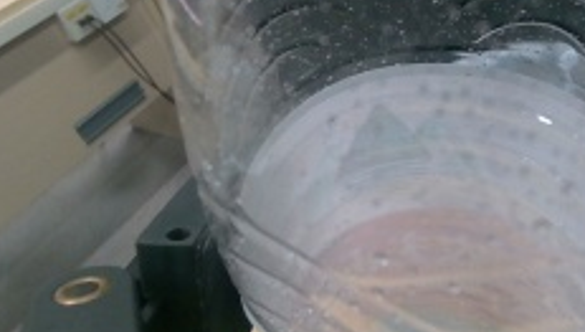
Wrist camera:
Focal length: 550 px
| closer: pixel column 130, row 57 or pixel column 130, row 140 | pixel column 130, row 57 |
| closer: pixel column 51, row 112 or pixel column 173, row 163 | pixel column 51, row 112 |
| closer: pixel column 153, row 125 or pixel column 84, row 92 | pixel column 84, row 92 |
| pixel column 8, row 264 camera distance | 6.2 ft |
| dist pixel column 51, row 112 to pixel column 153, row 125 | 2.2 ft |
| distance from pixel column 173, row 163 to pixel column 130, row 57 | 1.7 ft |
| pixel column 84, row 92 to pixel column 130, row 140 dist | 2.3 ft |
